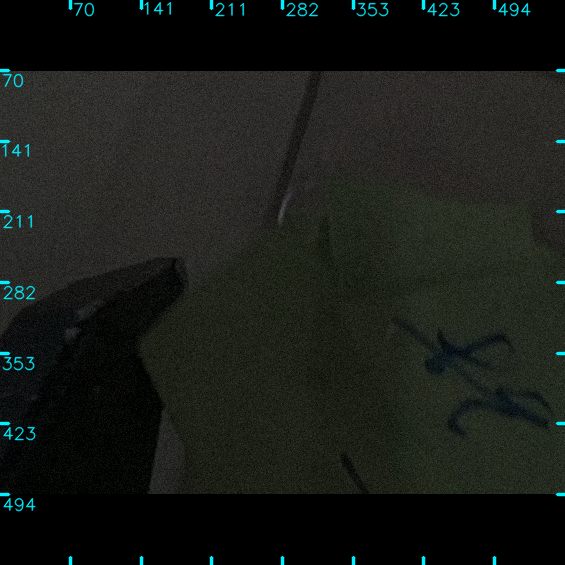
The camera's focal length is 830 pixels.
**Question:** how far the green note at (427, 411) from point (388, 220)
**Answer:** approx 4 centimetres

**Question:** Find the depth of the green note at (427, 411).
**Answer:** It's 15 centimetres away.

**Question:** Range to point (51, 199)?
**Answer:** About 18 centimetres from the camera.

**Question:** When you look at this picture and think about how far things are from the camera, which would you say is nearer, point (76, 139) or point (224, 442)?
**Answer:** Looks like point (224, 442).

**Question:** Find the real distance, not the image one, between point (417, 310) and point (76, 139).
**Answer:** Around 8 centimetres.

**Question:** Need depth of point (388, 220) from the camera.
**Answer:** Roughly 16 centimetres from the viewpoint.

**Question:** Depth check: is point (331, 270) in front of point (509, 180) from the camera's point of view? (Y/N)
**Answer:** Y

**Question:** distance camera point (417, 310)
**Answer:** I'd estimate 15 centimetres.

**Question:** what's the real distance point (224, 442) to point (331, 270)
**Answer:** 7 centimetres or so.

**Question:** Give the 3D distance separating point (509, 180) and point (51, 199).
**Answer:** ~11 centimetres

